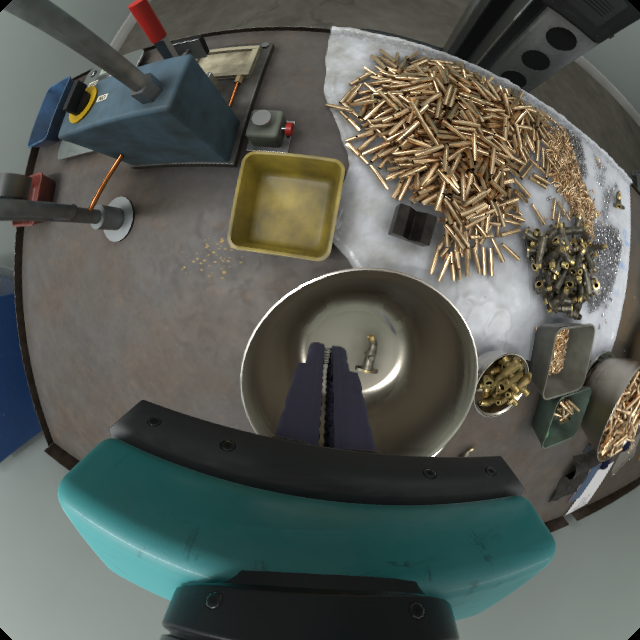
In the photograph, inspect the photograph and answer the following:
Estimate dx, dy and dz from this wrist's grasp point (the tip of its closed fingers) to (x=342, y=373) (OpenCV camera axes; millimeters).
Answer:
(9, 1, -53)

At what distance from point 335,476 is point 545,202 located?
1.541 feet

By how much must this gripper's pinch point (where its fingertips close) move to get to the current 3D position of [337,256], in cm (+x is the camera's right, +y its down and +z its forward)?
(1.7, -10.8, 11.5)

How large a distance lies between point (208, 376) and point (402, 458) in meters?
0.351

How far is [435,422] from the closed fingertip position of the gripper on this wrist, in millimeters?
156

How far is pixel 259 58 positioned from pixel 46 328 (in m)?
0.654

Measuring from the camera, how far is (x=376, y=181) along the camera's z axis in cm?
29.7

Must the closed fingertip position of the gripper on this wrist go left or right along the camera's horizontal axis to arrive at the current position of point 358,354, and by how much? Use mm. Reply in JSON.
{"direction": "right", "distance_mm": 46}

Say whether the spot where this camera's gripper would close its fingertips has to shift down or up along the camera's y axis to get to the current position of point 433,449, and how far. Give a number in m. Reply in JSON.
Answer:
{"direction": "down", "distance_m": 0.105}

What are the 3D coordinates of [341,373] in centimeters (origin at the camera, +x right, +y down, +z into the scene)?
(1.2, 3.1, 15.3)

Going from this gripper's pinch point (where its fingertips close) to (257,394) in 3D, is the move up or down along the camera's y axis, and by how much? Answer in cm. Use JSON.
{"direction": "down", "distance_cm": 4.3}

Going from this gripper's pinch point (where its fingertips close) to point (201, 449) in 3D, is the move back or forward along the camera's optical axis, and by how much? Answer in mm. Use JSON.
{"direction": "back", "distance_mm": 146}

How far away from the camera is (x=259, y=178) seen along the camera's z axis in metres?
0.295

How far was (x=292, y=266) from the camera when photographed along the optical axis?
32.5 cm

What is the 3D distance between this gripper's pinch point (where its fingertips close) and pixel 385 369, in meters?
0.171

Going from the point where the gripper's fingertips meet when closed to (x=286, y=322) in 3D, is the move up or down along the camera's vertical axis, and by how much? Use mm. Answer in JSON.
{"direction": "up", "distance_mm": 27}

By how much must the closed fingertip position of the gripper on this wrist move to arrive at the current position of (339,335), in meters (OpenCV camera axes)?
(0.021, -0.010, 0.136)

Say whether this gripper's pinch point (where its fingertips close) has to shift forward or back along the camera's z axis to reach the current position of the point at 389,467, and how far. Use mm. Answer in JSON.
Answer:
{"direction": "back", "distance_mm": 139}

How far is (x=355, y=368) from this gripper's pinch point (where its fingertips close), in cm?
13.0

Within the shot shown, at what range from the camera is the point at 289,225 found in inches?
12.27
